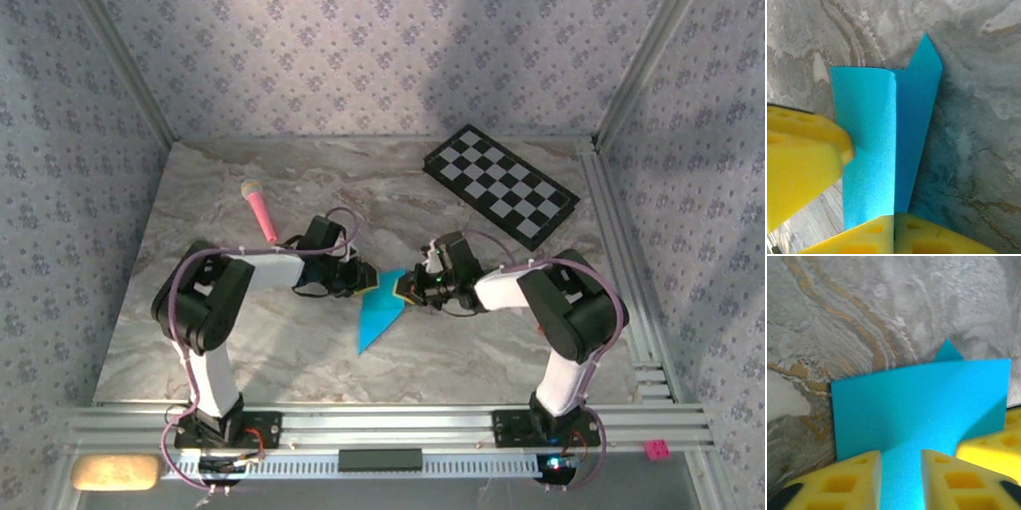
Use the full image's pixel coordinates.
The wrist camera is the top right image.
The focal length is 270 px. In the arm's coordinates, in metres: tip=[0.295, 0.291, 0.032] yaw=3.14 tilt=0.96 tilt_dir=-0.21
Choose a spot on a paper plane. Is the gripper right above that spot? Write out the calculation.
Paper plane: at (870, 139)
Going straight down, the gripper lands at: (926, 211)
Error right in the image ~ -0.025 m
Error up in the image ~ 0.025 m
Image right, in the arm's axes = (cos(yaw), sin(yaw)) = (cos(3.14), sin(3.14)) = (-1.000, 0.002)
Image up, in the arm's axes = (-sin(yaw), cos(yaw)) = (-0.002, -1.000)
Move = error right * image right + error up * image up = -0.025 * (-1.000, 0.002) + 0.025 * (-0.002, -1.000) = (0.025, -0.025) m
Goal = tip + move = (0.295, 0.291) + (0.025, -0.025) = (0.320, 0.266) m
Length of the move = sqrt(0.025**2 + (-0.025)**2) = 0.035 m
Lined up (within 0.02 m)? 0.035 >= 0.02, so no
